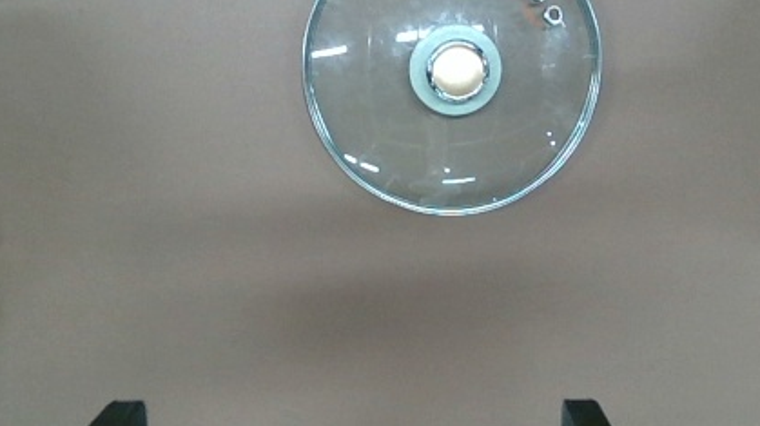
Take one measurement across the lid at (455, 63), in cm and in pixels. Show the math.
Real size ≈ 23.6 cm
Opposite edges: (305, 63), (599, 63)
Size in the image = 599 − 305 = 294 px
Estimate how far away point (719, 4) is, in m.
0.560
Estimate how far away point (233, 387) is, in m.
0.608
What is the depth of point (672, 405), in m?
0.612
